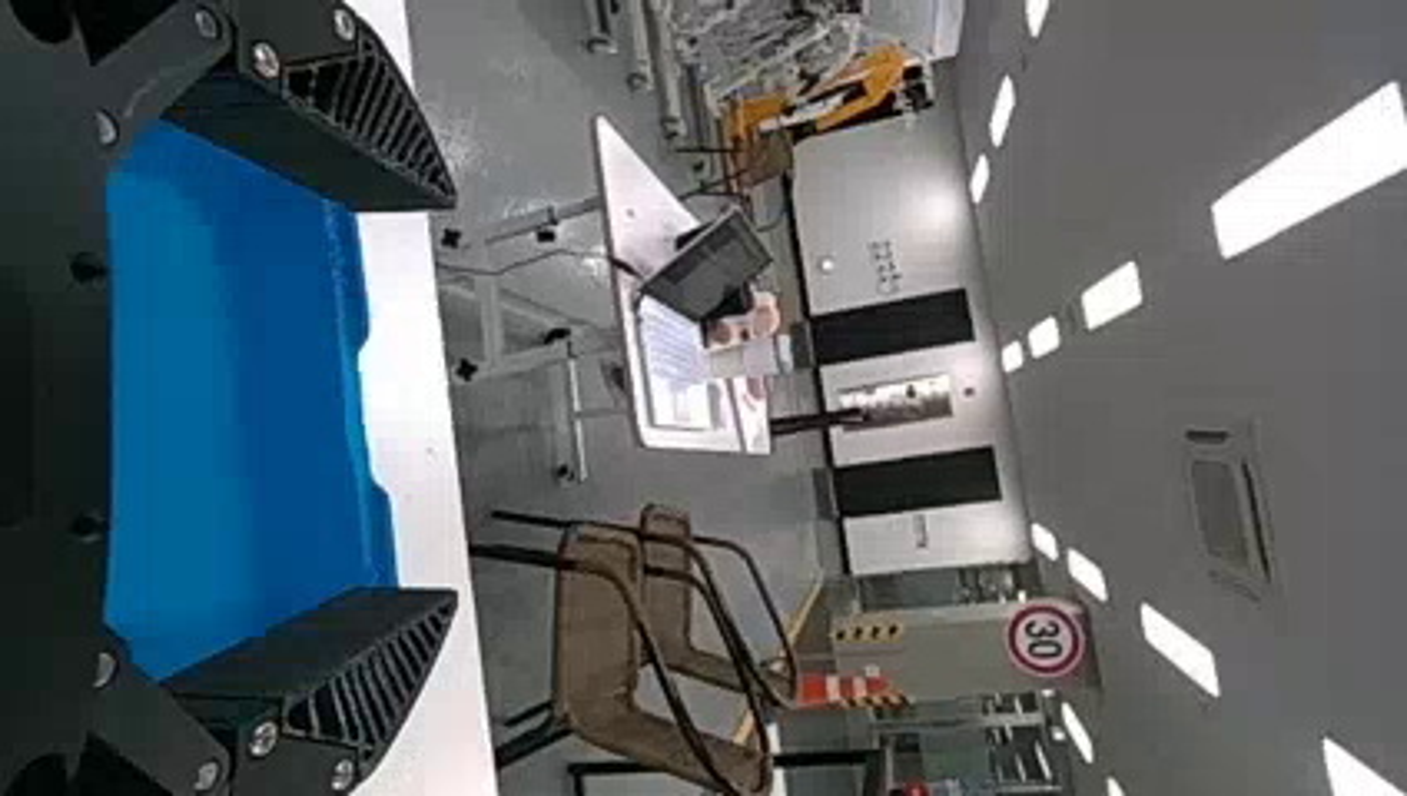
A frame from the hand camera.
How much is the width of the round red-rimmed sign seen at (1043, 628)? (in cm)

46.0 centimetres.

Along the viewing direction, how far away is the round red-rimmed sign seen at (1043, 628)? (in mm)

4469 millimetres.

